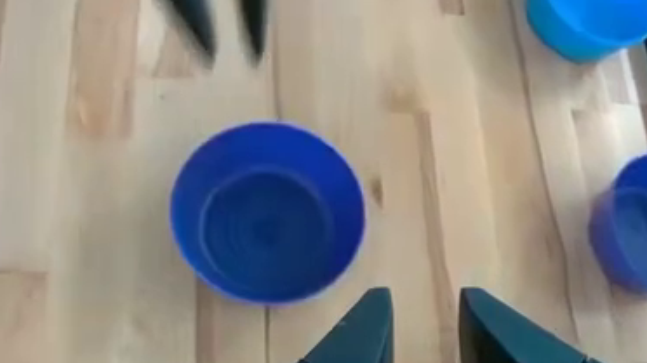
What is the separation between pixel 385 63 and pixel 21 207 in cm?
28.0

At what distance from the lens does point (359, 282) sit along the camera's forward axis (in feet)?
1.29

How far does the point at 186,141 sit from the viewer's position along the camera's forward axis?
41.3cm

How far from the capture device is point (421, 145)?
44.2cm

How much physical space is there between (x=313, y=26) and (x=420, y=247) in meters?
0.20

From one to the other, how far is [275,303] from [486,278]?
0.517 ft

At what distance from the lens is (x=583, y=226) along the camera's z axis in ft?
1.44

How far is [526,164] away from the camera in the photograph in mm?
451

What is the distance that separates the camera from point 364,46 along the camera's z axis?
46.8 centimetres

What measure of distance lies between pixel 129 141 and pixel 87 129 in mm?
28

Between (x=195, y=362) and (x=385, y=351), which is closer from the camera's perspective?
(x=385, y=351)

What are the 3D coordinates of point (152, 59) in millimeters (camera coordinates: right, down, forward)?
(-123, -87, 433)

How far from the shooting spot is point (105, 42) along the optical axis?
17.00 inches

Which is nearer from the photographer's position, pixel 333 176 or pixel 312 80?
pixel 333 176

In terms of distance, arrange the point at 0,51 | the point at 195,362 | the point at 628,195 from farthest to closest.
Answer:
the point at 628,195 > the point at 0,51 > the point at 195,362

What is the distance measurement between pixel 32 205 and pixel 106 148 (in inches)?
2.32

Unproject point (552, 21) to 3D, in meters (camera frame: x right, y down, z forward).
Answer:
(0.194, -0.136, 0.472)

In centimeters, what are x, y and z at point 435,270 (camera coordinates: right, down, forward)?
(8.2, 6.5, 40.5)

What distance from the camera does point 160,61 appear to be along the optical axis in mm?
433

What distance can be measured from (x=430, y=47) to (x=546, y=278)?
21.3 cm

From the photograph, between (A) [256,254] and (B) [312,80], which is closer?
(A) [256,254]

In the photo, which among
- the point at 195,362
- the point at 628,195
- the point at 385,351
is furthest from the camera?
the point at 628,195

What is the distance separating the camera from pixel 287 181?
0.41 m
